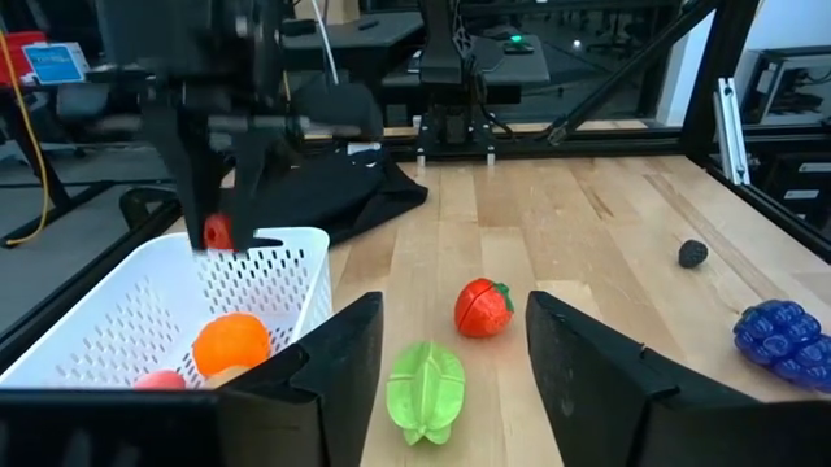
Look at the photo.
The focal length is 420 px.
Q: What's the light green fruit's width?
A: Roughly 5 cm.
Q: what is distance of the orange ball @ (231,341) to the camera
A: Roughly 29 cm.
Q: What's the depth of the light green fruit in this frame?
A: Roughly 25 cm.
